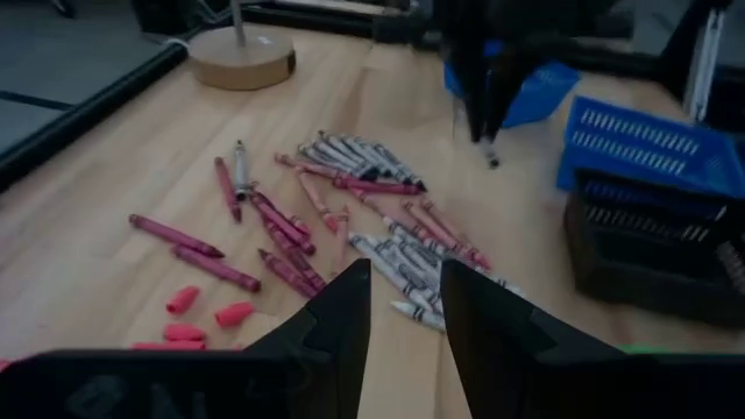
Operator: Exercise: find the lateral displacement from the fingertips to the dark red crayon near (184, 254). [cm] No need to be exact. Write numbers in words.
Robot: Left: sixteen centimetres
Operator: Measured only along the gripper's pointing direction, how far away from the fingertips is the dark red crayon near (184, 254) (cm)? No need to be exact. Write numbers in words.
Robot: Sixteen centimetres
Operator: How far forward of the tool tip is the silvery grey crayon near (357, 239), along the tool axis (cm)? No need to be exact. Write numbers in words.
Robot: Nineteen centimetres
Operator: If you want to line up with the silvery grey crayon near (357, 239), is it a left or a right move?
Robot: Left
